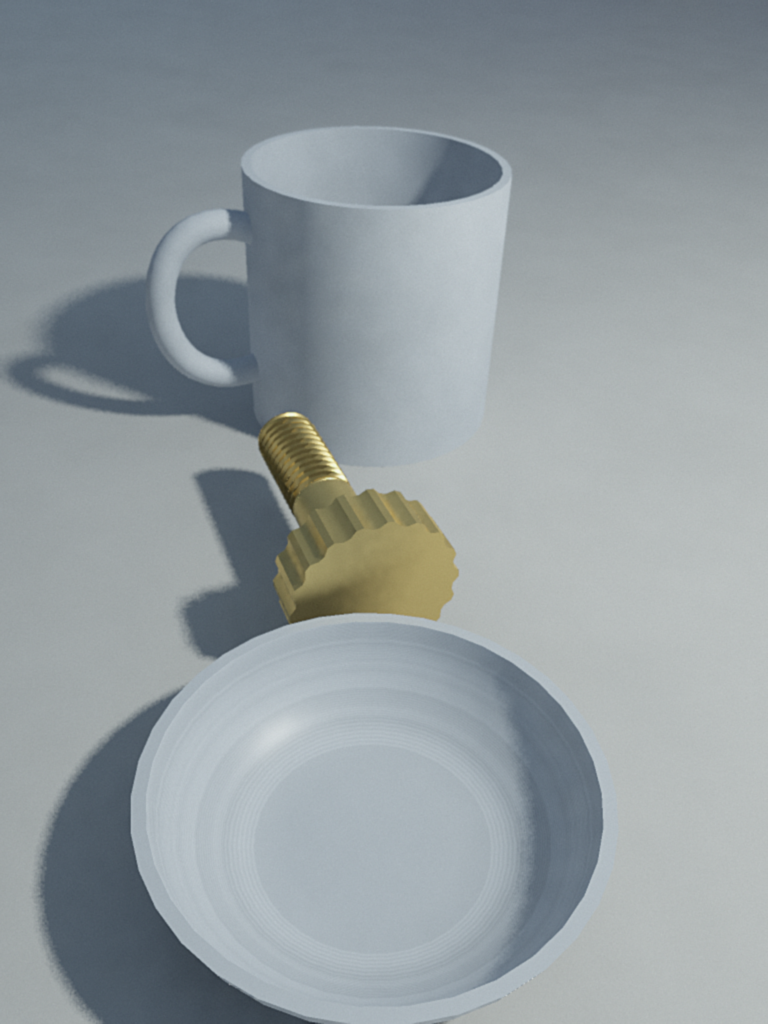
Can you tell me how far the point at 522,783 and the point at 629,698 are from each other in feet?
0.17

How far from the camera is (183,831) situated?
201mm

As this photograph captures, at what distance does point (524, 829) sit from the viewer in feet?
0.70

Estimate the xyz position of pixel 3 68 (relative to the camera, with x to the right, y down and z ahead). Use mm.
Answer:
(-324, -378, 801)

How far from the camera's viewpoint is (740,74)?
89.5 centimetres

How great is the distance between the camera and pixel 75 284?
1.495 ft

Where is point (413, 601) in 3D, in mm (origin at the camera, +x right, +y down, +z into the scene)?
(8, 24, 255)

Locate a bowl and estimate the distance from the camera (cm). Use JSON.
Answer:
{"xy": [374, 820], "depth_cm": 21.6}

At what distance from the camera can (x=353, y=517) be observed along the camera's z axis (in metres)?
0.24

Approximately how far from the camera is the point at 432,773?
228 millimetres

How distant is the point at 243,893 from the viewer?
0.653 ft

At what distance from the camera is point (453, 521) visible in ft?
1.03

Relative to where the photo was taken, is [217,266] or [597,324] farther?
[217,266]

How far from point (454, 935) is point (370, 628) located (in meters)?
0.07

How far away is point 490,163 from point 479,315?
0.06m

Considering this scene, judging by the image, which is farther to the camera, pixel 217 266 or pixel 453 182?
pixel 217 266

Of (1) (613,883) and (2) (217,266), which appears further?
(2) (217,266)

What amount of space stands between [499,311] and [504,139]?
0.30m
